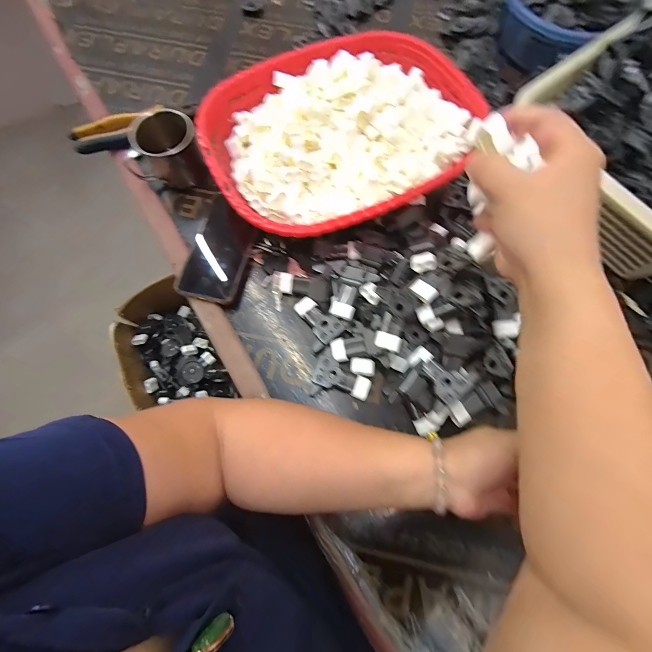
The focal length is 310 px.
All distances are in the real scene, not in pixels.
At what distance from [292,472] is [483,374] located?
242 millimetres

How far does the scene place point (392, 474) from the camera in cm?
28.9

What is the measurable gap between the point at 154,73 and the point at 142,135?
189 millimetres

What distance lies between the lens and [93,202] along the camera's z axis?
109.1 centimetres

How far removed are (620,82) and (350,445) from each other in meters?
0.49

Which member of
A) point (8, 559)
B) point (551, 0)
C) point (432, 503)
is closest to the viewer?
point (8, 559)

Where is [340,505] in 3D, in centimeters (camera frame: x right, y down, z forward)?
(1.4, 16.6, 29.1)

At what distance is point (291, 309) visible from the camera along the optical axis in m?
0.41

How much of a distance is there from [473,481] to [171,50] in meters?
0.78

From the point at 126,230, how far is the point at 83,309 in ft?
1.25

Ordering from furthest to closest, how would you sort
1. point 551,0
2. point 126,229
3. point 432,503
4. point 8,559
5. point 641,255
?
point 126,229
point 551,0
point 641,255
point 432,503
point 8,559

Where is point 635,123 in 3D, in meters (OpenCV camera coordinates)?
(0.353, -0.231, 0.358)

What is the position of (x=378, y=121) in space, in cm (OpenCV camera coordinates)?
(6.8, -26.5, 40.7)

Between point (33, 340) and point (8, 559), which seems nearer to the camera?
point (8, 559)

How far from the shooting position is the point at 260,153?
15.80 inches

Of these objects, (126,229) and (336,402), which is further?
(126,229)

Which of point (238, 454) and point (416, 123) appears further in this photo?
point (416, 123)

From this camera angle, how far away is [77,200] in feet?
3.52

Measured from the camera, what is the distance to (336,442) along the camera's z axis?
303mm

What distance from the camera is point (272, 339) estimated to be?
0.40 meters

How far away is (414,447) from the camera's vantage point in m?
0.29

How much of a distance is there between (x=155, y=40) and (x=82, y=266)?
0.94 meters

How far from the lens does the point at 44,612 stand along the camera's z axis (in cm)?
14.2
